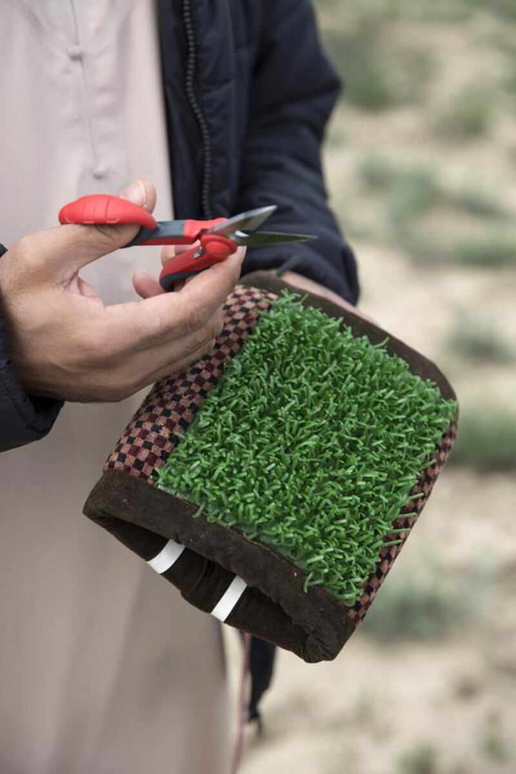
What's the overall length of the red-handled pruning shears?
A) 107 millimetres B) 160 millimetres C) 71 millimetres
B)
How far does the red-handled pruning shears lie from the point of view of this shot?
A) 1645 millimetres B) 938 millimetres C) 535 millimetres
B)
